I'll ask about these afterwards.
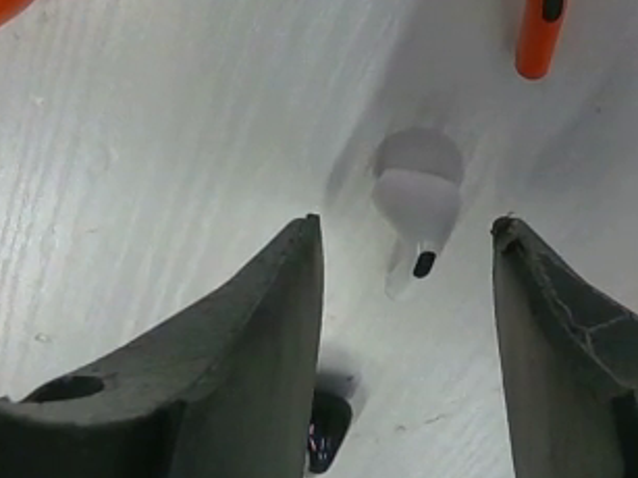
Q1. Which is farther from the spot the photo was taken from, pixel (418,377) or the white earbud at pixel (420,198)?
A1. Pixel (418,377)

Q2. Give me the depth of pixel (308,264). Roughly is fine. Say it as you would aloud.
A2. Thirteen centimetres

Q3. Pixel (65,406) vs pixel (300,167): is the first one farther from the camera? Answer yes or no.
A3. No

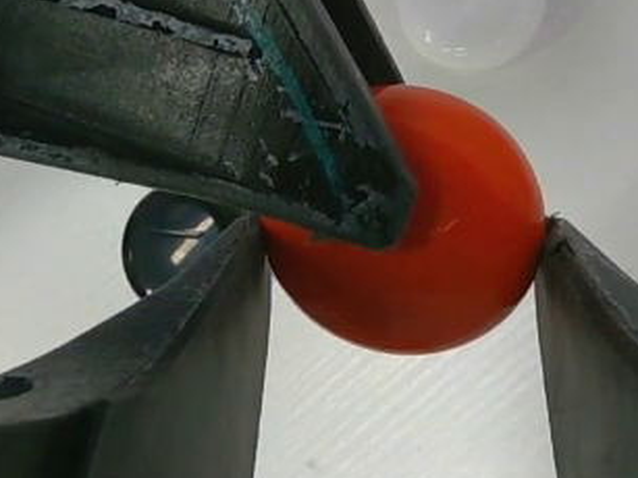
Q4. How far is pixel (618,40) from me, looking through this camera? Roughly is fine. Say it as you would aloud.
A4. Twenty-five centimetres

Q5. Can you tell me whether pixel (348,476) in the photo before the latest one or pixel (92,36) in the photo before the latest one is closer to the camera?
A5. Pixel (92,36) in the photo before the latest one

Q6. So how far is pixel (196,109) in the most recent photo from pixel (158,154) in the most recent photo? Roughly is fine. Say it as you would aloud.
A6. One centimetre

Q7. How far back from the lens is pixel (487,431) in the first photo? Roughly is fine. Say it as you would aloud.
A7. Twenty centimetres

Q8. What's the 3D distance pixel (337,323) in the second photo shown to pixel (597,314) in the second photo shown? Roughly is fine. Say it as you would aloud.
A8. Five centimetres

